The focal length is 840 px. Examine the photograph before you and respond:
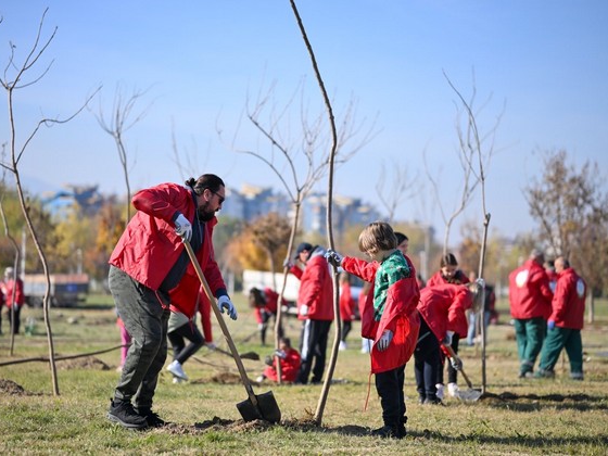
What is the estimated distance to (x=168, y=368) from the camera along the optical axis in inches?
452

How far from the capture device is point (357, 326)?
32298 mm

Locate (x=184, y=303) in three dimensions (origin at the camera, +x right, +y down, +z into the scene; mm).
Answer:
(-1108, 697, 7730)

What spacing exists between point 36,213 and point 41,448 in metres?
33.6

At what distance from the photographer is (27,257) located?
44.1 metres

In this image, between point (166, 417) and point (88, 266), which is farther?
point (88, 266)

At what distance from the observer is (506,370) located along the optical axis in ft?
50.1

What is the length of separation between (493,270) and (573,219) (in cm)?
4844

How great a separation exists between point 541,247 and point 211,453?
41143 mm

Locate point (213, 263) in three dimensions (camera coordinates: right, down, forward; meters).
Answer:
(-0.81, 0.32, 7.50)

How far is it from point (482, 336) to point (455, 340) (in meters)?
0.47

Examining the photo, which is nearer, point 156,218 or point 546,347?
point 156,218

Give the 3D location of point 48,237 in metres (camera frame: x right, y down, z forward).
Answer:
(-13.07, 0.47, 42.71)

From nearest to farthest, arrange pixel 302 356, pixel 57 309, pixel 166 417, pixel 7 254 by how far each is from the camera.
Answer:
pixel 166 417, pixel 302 356, pixel 57 309, pixel 7 254

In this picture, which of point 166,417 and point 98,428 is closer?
point 98,428

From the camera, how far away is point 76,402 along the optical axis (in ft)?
27.8

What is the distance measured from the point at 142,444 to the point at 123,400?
83 centimetres

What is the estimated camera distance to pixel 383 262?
719 cm

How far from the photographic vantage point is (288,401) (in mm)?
9944

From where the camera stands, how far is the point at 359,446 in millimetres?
6410

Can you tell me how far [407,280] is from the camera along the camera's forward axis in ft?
23.2

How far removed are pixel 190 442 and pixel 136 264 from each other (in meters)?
1.47

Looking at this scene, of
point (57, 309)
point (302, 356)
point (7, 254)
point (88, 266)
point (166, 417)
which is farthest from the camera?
point (88, 266)
